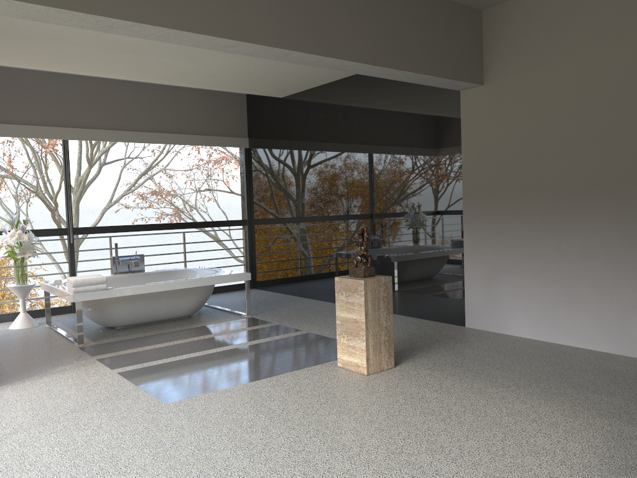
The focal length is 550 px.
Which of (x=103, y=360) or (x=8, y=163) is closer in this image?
(x=103, y=360)

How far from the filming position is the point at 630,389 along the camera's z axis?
3522 mm

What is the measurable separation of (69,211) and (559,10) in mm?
5853

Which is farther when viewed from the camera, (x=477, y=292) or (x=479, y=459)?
(x=477, y=292)

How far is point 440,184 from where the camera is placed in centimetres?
560

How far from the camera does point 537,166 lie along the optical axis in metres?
4.76

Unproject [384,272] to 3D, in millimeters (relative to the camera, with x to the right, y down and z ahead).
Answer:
(752, 452, 6318)

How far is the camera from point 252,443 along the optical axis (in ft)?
9.55

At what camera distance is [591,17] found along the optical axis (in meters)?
4.34

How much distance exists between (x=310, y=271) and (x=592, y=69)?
4233mm

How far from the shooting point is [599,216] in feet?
14.4

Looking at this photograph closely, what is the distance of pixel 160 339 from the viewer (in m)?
5.38

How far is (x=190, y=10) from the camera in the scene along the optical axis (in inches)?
131

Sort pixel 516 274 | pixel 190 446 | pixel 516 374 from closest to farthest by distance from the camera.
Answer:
pixel 190 446, pixel 516 374, pixel 516 274

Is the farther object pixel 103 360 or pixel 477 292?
pixel 477 292

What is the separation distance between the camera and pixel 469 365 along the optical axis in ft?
13.7

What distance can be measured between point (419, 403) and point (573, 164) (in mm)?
2446

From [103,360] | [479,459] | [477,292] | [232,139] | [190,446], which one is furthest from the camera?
[232,139]

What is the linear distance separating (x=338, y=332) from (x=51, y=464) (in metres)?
2.13

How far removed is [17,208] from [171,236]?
13416 mm

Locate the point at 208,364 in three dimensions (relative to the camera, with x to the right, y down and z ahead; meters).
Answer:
(-0.89, 1.05, 4.45)

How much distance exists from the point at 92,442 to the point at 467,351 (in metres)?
2.91

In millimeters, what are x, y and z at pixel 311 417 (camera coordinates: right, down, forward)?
(-38, 1082, 3238)
